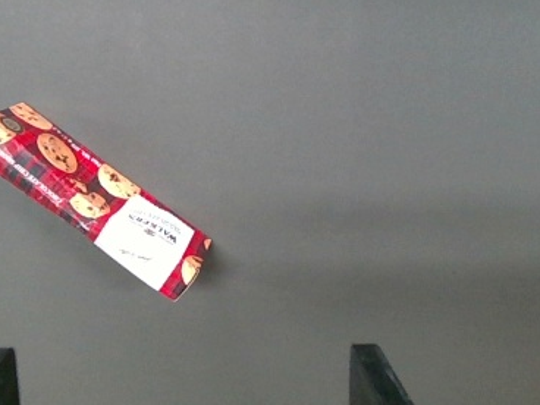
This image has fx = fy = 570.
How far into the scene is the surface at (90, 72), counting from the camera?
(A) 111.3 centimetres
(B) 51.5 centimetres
B
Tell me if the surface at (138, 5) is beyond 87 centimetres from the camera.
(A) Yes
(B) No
B
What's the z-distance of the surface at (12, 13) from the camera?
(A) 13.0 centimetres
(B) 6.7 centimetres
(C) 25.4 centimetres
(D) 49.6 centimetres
D
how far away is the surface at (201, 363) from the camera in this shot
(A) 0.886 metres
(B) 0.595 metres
B
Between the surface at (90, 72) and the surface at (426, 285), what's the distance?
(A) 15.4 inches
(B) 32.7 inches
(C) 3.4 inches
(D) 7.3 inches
A
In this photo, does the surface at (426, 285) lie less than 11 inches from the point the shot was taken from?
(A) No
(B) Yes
A
